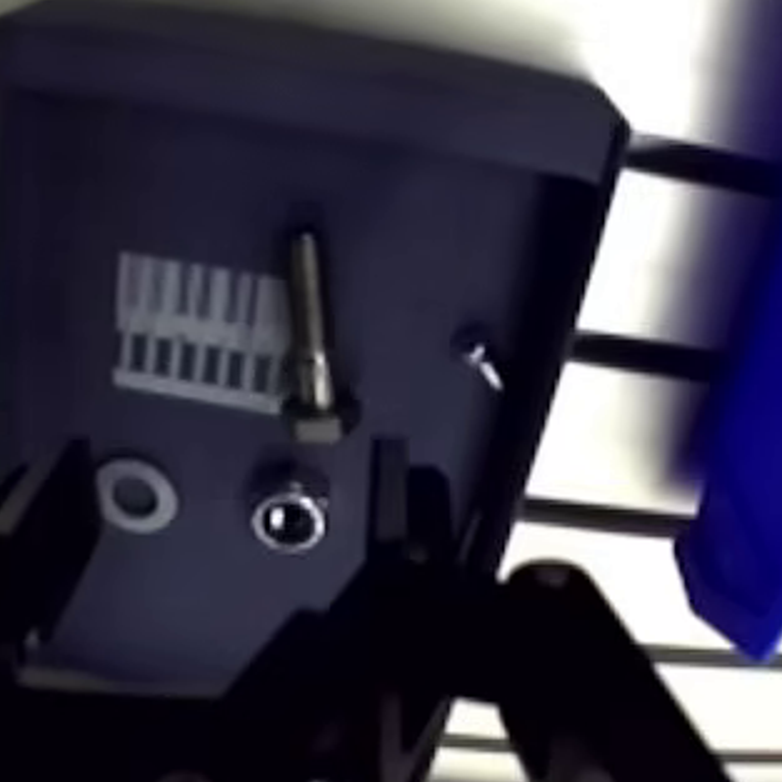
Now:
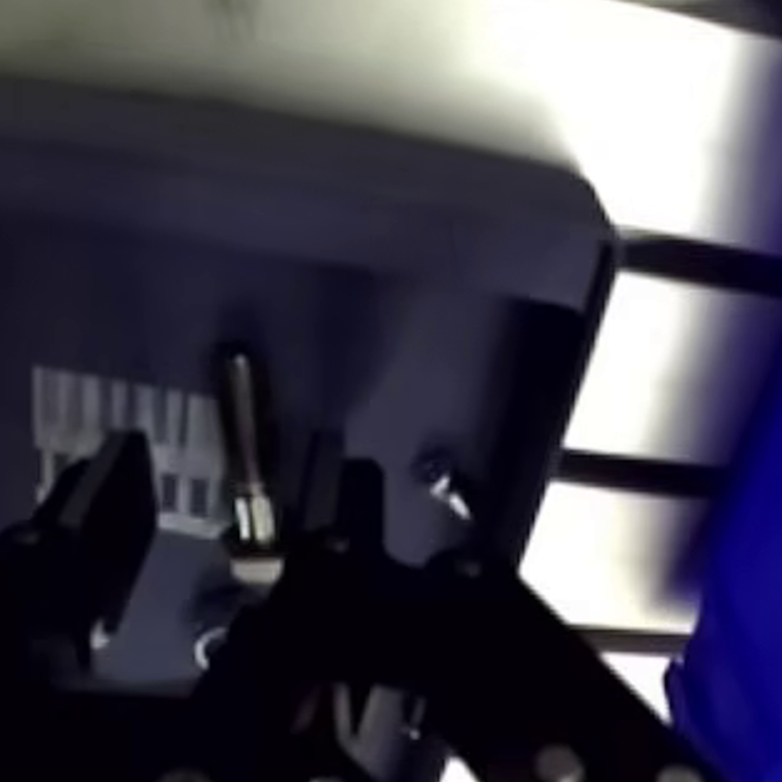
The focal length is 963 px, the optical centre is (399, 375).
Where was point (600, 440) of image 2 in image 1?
[611, 323]
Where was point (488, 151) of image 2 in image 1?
[516, 65]
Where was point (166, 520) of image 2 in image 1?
[230, 402]
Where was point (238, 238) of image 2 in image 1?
[317, 120]
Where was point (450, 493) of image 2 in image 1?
[484, 361]
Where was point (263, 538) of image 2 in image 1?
[322, 401]
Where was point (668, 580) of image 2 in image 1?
[674, 461]
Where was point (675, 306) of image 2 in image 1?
[672, 200]
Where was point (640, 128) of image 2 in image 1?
[642, 48]
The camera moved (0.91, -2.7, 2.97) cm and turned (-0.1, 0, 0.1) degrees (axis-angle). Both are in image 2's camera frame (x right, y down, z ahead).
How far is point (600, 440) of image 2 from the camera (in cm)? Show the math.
Match in image 1: (611, 323)
Lens distortion: small
Corrected for the turn = (611, 323) rotated by (0.1, 0, -0.1) degrees = (611, 321)
Shift in y = 321 - 440 = -119 px
Pixels from centre = 321 - 375 = -54 px
Depth = (focal length * move down - pixels from centre * move ahead) / shift = (963 * (-2.7) - (-54) * 2.97) / (-119) = (-2600.1 - (-160.38)) / (-119) = -2439.72 / (-119) = 20.5 cm
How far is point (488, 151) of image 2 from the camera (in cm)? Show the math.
Match in image 1: (516, 65)
Lens distortion: too large to triangulate
Depth by eye: about 16.6 cm
